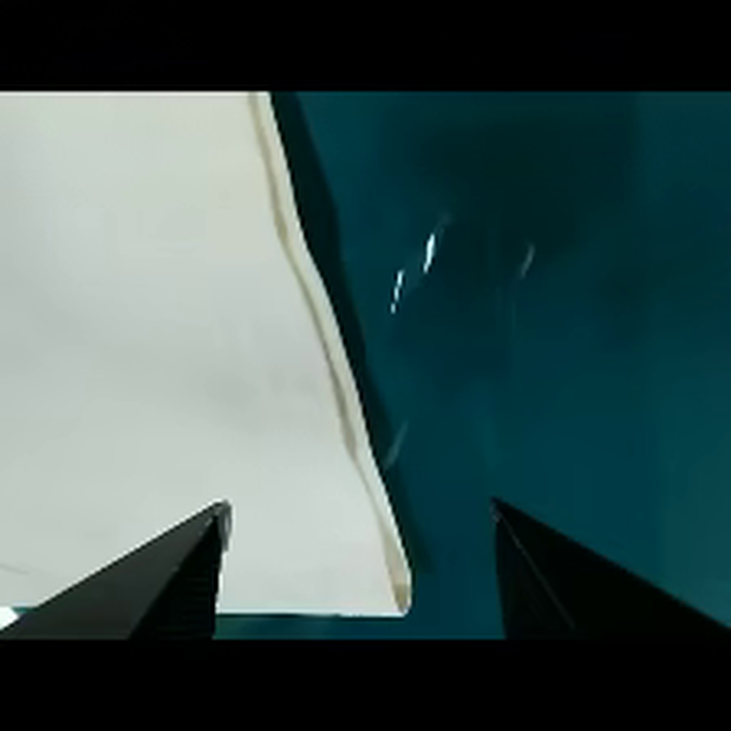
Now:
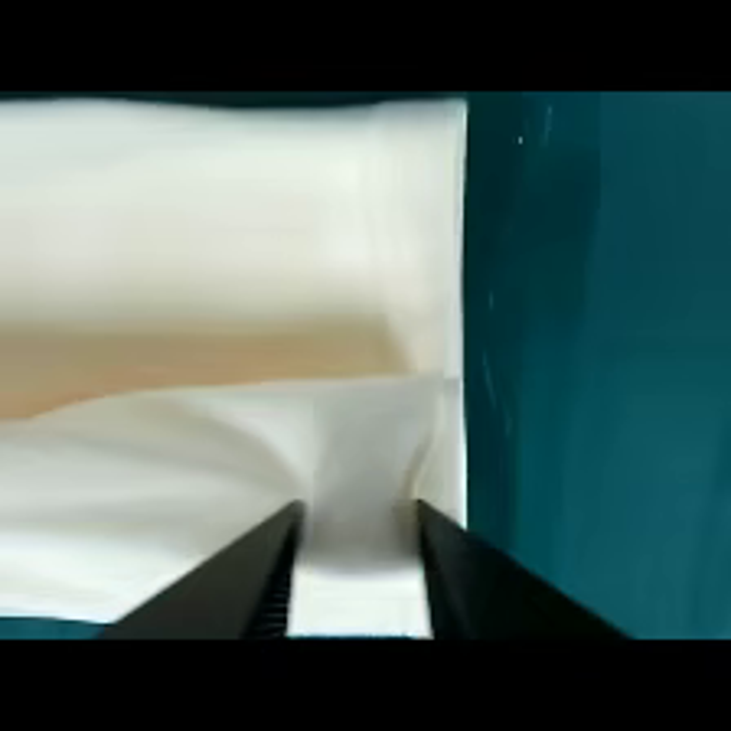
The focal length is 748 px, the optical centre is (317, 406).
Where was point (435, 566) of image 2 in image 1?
on the gripper
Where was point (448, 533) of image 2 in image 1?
on the gripper
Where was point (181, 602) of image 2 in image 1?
on the gripper
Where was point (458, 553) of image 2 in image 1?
on the gripper
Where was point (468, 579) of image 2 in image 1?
on the gripper
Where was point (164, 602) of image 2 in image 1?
on the gripper
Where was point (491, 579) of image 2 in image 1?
on the gripper
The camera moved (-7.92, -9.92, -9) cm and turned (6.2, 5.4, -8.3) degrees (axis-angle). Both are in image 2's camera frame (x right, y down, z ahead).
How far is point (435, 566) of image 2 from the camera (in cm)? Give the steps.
In image 1: it moves with the camera, so can't triangulate
Depth ≈ 13.8 cm
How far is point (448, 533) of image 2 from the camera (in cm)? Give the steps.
In image 1: it moves with the camera, so can't triangulate
Depth ≈ 14.2 cm
